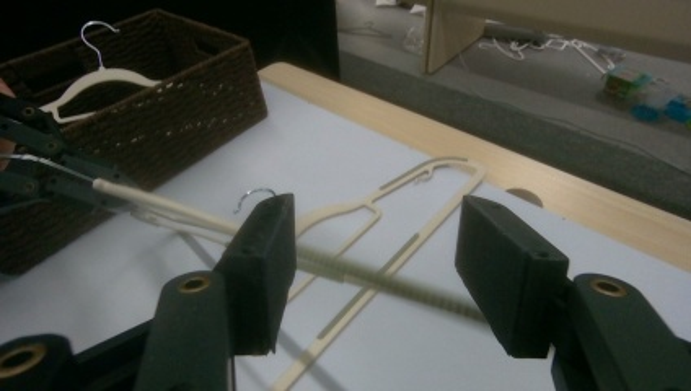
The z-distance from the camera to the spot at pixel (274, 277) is 76 mm.
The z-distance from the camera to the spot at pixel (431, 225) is 386 mm.
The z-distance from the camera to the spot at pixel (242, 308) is 71 mm.
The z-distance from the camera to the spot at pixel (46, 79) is 531 mm.
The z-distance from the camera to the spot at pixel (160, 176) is 459 mm.
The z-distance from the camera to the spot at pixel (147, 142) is 429 mm.
